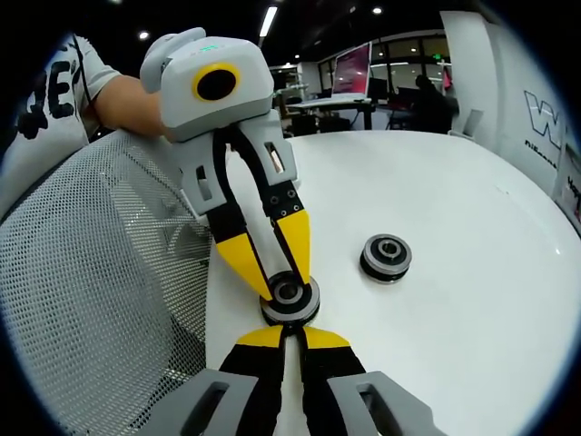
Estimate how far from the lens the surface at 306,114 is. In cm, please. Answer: Close to 289.3 cm.
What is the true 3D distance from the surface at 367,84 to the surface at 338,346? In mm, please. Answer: Just about 713 mm.
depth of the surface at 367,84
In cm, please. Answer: It's 47.3 cm away.
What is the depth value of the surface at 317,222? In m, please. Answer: About 0.209 m.
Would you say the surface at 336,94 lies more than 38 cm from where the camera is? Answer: yes
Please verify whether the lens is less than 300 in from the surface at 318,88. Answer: yes
